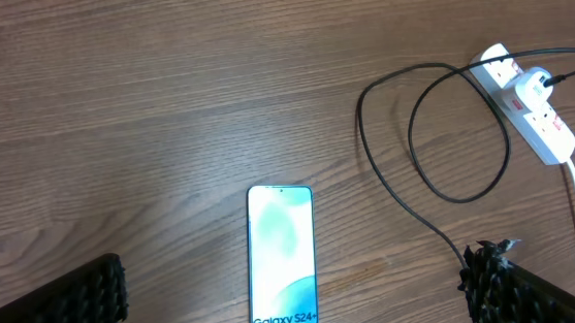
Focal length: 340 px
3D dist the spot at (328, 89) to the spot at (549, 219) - 397 millimeters
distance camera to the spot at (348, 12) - 460 millimeters
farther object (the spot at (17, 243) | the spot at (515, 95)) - the spot at (515, 95)
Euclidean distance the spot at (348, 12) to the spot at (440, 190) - 275 millimeters
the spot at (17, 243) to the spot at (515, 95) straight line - 615 millimeters
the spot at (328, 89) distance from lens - 432 millimeters
